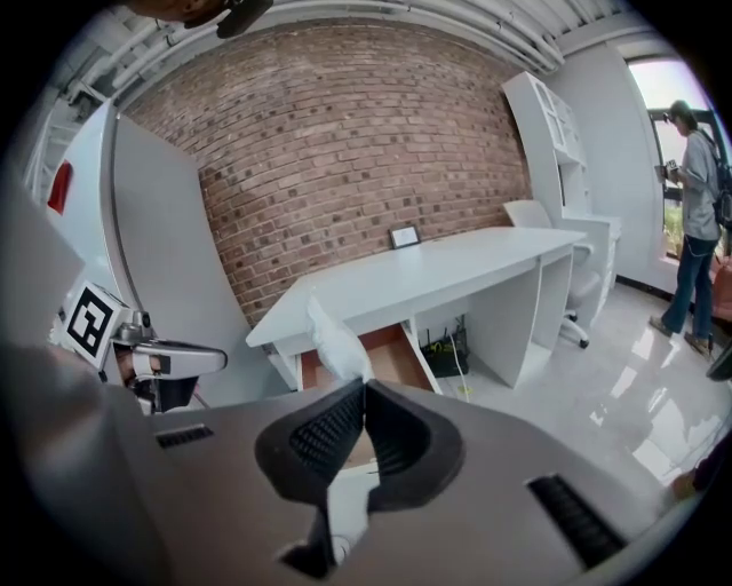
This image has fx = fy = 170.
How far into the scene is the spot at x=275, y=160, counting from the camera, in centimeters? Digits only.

64.3

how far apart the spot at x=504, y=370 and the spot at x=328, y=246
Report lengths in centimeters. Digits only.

112.8

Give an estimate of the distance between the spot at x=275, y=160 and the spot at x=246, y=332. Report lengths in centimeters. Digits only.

84.9

